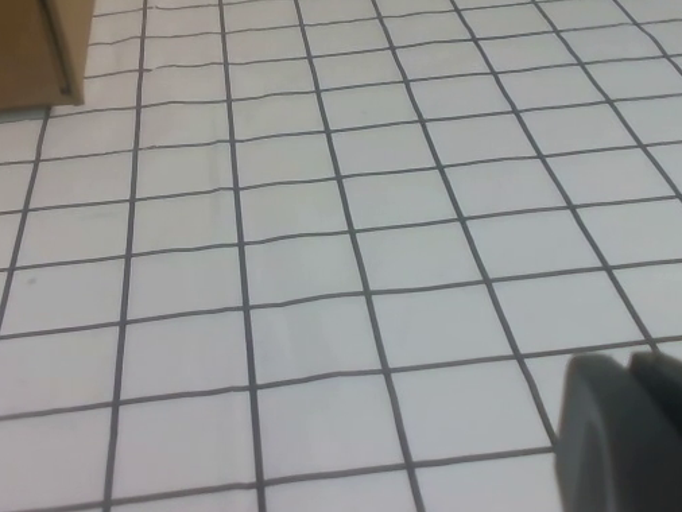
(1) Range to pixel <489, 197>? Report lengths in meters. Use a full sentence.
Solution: From the lens, pixel <489, 197> is about 0.364 m away.
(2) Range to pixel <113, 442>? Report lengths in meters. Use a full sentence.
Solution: From the lens, pixel <113, 442> is about 0.272 m away.
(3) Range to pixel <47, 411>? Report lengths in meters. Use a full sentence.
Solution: From the lens, pixel <47, 411> is about 0.282 m away.
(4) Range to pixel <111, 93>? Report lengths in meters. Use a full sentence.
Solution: From the lens, pixel <111, 93> is about 0.437 m away.
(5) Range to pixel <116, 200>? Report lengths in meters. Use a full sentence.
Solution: From the lens, pixel <116, 200> is about 0.369 m away.
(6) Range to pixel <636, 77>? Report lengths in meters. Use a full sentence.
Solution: From the lens, pixel <636, 77> is about 0.434 m away.
